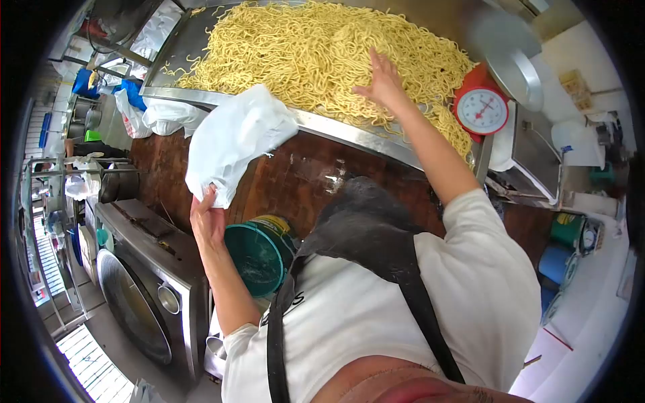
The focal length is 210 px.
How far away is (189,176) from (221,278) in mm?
245

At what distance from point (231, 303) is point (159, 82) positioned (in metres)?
1.11

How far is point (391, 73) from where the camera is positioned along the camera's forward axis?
384mm

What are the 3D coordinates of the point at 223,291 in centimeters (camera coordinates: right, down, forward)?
(-21.8, 18.4, 36.8)

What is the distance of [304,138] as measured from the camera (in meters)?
1.41

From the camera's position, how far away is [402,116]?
36.5 centimetres

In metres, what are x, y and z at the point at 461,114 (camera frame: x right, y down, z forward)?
(0.480, -0.323, 0.580)

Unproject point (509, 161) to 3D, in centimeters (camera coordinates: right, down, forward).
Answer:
(80.0, -18.6, 62.9)

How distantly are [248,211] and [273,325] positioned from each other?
4.705ft

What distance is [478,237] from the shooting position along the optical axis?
20.5cm

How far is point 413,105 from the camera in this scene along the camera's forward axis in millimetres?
364

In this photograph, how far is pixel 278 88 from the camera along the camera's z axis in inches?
24.79

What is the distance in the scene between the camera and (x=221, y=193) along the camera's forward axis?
394 mm

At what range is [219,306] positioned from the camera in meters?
0.37

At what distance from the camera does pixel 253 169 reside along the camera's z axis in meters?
1.51
